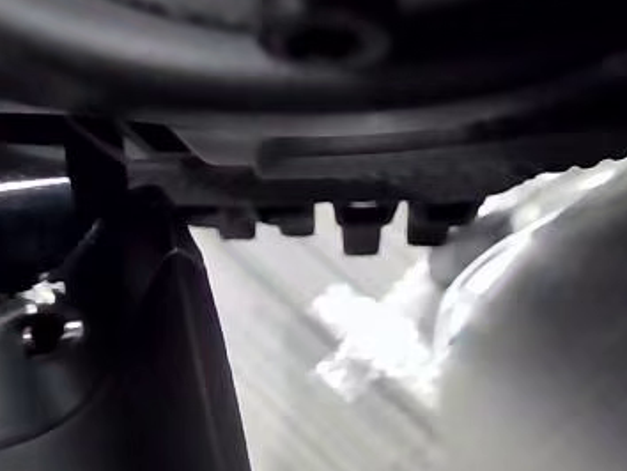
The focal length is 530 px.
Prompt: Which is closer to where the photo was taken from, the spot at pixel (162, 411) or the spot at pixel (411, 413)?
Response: The spot at pixel (162, 411).

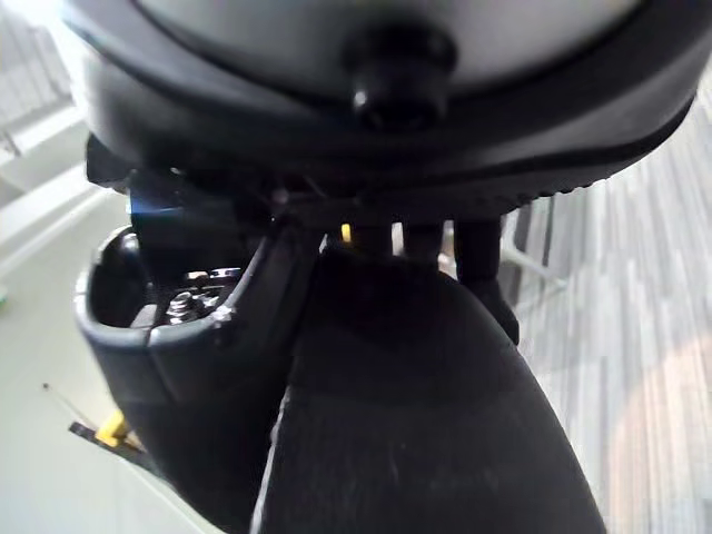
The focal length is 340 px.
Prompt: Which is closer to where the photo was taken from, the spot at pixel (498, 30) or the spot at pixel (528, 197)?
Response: The spot at pixel (498, 30).

